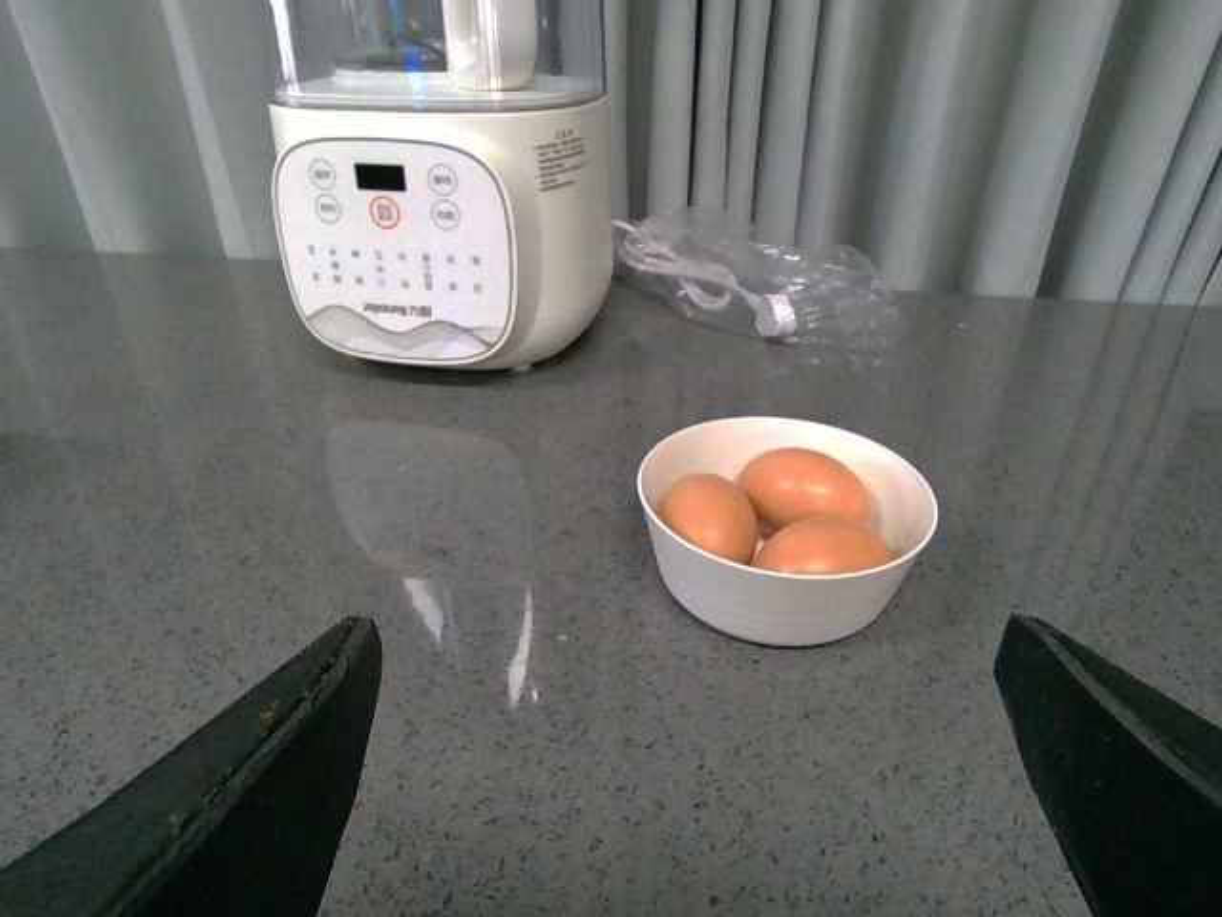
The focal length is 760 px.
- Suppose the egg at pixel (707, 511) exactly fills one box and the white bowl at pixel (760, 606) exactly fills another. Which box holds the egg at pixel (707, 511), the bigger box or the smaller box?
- The smaller box
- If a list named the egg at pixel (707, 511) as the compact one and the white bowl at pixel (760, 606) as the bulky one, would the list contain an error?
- No
